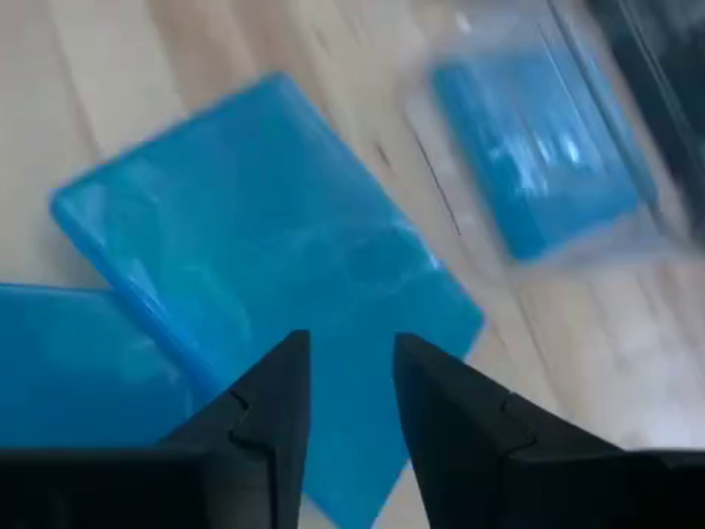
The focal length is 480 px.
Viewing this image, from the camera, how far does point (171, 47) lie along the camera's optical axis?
0.225m

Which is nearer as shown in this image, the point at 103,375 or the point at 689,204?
the point at 103,375

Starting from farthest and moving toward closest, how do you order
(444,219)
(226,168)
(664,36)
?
(664,36) > (444,219) > (226,168)

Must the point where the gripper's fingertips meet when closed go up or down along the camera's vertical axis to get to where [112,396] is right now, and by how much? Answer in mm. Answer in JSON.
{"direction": "down", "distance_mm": 26}

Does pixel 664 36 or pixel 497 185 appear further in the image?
pixel 664 36

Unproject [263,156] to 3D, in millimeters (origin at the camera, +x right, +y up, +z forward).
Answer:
(-40, 48, 213)

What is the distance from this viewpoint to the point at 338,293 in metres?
0.209

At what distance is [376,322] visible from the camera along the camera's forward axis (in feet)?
0.703

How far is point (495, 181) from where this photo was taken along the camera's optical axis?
30.8cm

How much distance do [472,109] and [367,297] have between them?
16.3 cm

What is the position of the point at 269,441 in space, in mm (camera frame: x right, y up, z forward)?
(-11, -22, 60)

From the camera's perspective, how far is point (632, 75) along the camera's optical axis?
0.454 m

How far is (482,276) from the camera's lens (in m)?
0.292

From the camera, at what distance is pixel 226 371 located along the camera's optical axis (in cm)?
17.0

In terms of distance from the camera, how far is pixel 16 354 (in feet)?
0.484

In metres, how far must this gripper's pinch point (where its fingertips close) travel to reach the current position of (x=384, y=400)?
0.099

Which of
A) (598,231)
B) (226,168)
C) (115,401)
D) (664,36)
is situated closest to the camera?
(115,401)

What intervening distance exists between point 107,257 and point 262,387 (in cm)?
11.1

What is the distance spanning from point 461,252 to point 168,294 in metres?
0.179

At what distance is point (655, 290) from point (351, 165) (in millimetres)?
278

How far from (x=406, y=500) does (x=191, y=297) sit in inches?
5.55

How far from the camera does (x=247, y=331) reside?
179 millimetres

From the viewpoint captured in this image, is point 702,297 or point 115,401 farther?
point 702,297

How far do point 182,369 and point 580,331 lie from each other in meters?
0.261

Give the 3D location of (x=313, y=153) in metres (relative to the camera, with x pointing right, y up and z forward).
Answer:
(-0.019, 0.054, 0.233)

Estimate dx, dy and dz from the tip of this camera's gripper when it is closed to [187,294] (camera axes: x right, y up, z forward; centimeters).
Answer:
(-6.1, 0.8, 6.2)

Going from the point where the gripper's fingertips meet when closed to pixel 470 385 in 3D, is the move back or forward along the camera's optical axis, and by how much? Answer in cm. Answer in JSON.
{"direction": "back", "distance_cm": 3.0}
